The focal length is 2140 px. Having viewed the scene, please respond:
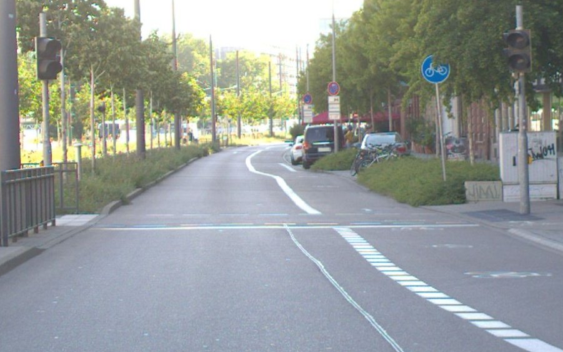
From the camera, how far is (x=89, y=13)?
151 ft

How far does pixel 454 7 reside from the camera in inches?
2179

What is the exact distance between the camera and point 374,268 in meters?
22.7

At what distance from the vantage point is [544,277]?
21.4m

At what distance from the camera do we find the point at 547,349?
14.7m

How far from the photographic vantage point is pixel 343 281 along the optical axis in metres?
20.8

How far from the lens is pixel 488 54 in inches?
1754
